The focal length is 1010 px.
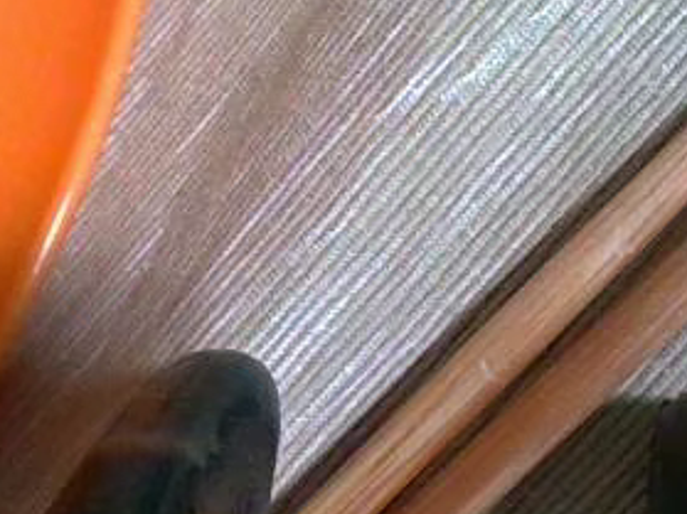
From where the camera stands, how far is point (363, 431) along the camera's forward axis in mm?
109

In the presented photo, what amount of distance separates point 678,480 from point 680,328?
16mm

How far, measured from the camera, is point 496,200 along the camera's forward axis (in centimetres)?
11.1

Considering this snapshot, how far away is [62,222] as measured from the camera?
122 mm

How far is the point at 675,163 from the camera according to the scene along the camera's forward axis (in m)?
0.10

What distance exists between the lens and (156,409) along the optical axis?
96mm

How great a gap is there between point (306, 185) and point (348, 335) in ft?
0.06

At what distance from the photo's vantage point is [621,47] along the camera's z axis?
0.11 meters

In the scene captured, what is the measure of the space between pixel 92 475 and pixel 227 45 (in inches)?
2.60

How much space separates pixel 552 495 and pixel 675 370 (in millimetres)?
18

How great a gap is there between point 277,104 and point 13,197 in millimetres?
34

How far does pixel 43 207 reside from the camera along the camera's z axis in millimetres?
122

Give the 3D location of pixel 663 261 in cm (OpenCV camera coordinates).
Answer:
(3.4, 0.1, 10.4)

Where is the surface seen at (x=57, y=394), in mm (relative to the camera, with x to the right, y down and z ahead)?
(-34, 17, 120)

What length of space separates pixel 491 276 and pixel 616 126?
21 millimetres

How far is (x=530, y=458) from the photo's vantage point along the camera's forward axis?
101mm

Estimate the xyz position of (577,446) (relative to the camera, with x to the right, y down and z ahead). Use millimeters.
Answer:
(24, 20, 101)

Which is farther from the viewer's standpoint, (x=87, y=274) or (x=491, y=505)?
(x=87, y=274)

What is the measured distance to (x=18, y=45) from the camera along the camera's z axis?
12.6 centimetres
